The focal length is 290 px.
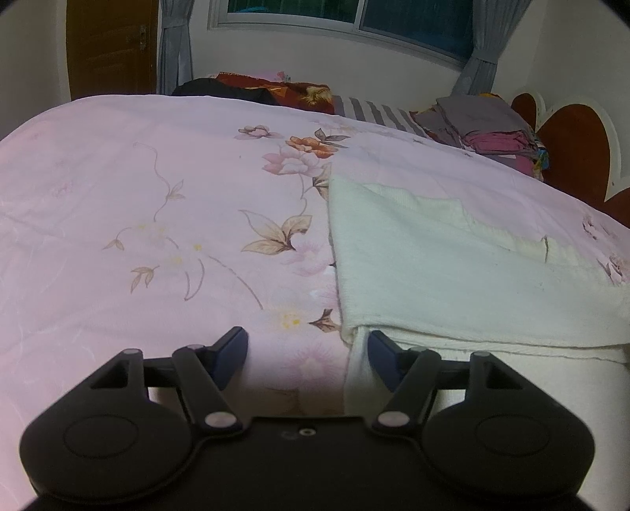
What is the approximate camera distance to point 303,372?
14.0 centimetres

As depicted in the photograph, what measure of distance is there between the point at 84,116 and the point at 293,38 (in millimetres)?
1499

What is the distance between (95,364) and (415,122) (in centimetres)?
170.3

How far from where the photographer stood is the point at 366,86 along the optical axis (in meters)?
1.506

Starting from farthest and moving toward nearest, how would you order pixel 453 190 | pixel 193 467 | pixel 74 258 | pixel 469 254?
pixel 453 190 → pixel 469 254 → pixel 74 258 → pixel 193 467

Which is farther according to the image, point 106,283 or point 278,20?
point 278,20

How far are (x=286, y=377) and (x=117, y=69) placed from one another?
2.129 m

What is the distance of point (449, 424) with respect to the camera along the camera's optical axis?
0.055 m

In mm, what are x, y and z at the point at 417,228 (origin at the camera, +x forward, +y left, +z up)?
(235, -90, 33)

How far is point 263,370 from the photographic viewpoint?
137 millimetres

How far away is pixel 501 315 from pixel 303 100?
1.102 meters

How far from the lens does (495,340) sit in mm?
167

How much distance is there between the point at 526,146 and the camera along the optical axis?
1.047m

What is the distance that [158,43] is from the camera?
1156 mm

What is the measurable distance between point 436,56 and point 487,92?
399 mm

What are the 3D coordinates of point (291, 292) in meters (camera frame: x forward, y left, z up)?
(0.171, 0.011, -0.015)

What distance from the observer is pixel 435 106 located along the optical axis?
1417 mm

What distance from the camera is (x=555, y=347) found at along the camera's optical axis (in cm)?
17.0

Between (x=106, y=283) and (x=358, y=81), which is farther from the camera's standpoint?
(x=358, y=81)

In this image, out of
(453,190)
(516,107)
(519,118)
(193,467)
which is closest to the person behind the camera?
(193,467)

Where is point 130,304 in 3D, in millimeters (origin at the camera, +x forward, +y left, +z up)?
(146, 105, -22)

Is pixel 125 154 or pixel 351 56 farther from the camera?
pixel 351 56

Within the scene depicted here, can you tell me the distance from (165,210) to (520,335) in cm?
28.6
